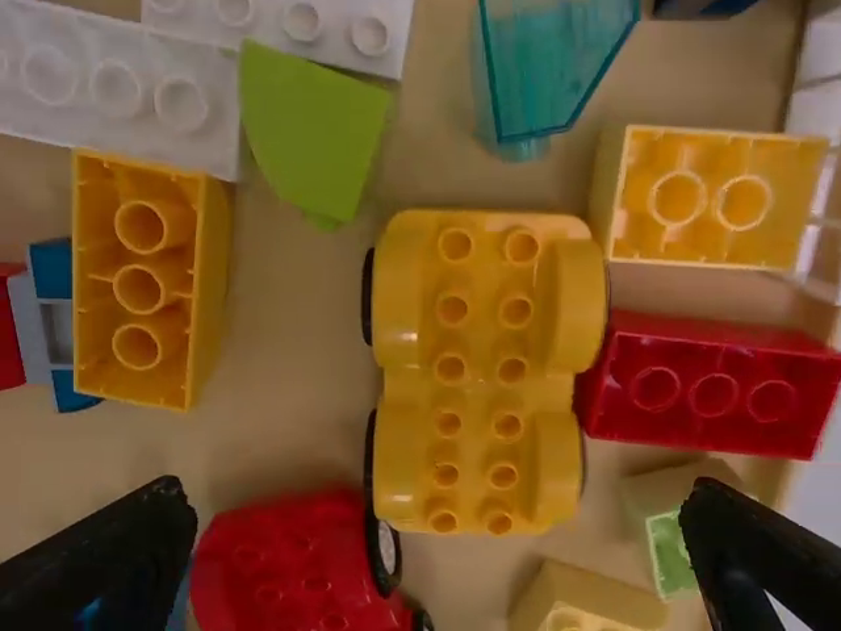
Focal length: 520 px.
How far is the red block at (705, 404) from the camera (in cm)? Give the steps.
Real size ≈ 3.6 cm
Edge pixels: (700, 448), (715, 323)
Size in the image = sqrt((715 - 700)^2 + (448 - 323)^2) = 126 px
Distance from the camera = focal length * real size / size in the image = 520 * 3.6 / 126 = 14.9 cm
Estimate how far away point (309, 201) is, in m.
0.115
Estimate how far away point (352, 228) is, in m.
0.149
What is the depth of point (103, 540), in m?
0.070
